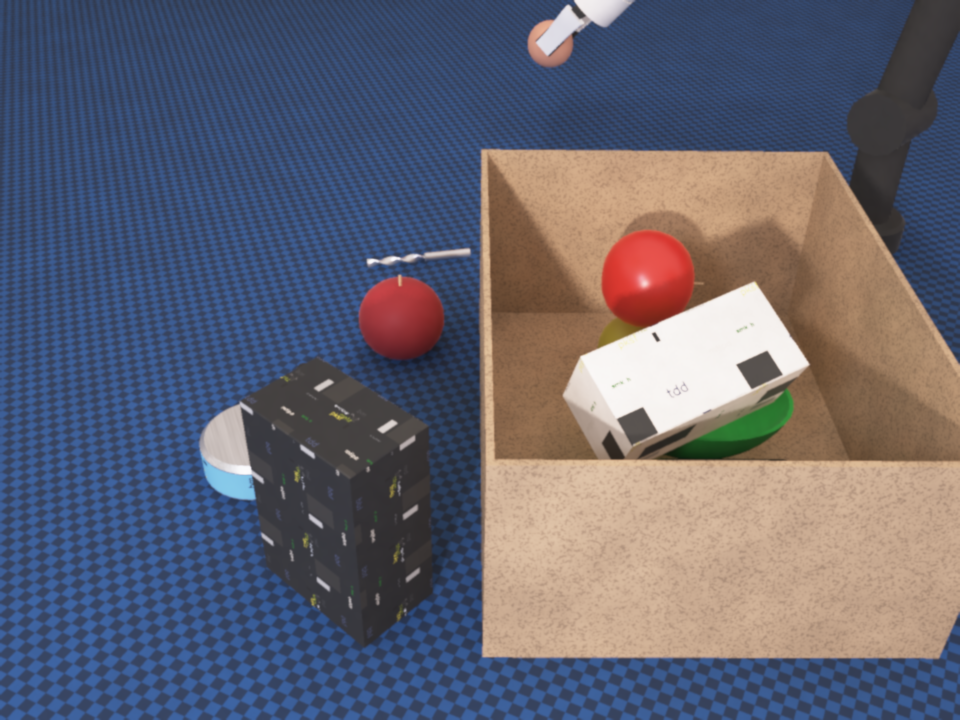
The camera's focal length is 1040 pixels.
<question>How far from the box at pixel 683,377 is the spot at 162,529?</question>
<answer>398 millimetres.</answer>
<question>need distance the spot at 78,445 to the spot at 856,302</question>
<answer>633 millimetres.</answer>
<question>From this vantage point, how far off is the box at pixel 683,377?</question>
<answer>644 millimetres.</answer>
<question>How far does the spot at 794,1 lie from the point of view of this shot?</question>
<answer>1753 millimetres.</answer>
<question>How far from the spot at 921,514 is the spot at 703,245?</question>
<answer>402 millimetres.</answer>
<question>How much further from the lens than the spot at 78,445 is the spot at 958,131?</question>
<answer>502 millimetres.</answer>
